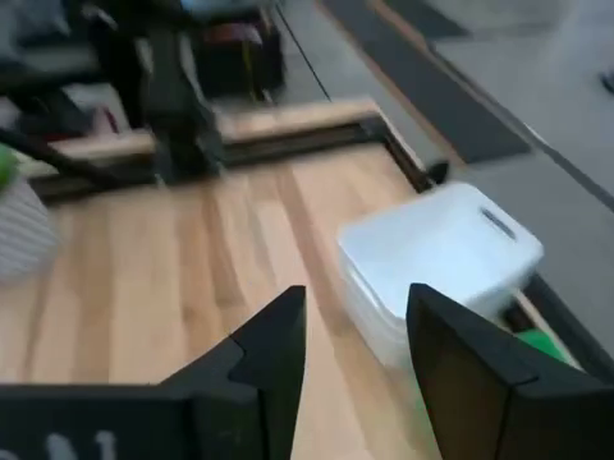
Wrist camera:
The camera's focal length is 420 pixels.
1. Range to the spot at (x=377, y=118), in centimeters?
88.3 cm.
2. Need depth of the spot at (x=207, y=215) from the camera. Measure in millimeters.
706 mm.
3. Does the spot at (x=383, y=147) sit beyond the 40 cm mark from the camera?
Yes.
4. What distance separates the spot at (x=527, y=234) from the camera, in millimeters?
504 mm.
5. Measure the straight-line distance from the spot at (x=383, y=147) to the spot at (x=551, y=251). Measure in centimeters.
128.8 cm.
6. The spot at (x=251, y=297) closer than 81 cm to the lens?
Yes.
